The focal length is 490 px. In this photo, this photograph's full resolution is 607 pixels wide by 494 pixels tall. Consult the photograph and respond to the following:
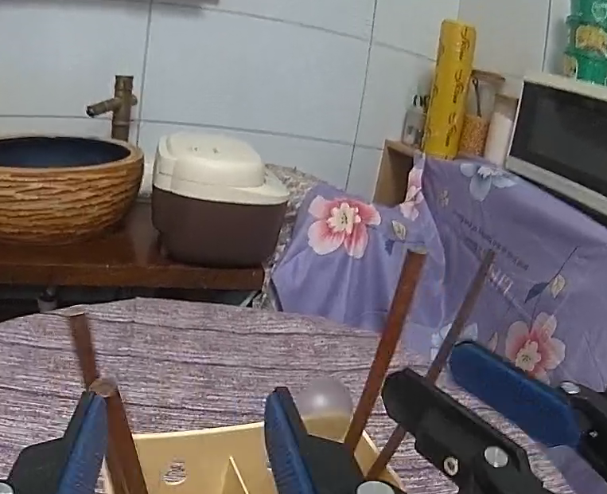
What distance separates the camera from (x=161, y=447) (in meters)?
0.226

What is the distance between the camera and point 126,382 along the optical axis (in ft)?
1.571

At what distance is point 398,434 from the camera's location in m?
0.234

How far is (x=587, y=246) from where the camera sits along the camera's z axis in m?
0.784

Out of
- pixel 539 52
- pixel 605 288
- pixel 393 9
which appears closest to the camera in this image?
pixel 605 288

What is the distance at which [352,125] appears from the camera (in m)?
1.350

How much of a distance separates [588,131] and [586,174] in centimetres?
8.6

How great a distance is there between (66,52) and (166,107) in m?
0.283

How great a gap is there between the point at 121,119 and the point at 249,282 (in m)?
0.503

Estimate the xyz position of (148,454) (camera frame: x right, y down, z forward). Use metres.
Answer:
(-0.075, 0.106, 0.223)

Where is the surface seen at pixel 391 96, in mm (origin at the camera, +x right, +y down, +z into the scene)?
(267, -431, 1361)

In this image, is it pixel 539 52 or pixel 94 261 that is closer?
pixel 94 261

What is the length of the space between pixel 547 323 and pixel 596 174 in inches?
12.67

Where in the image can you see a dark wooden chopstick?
(126, 468)

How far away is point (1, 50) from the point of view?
91.7 cm

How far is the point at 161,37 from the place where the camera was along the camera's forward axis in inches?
42.02

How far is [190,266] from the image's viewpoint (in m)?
0.806

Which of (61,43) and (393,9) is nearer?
(61,43)
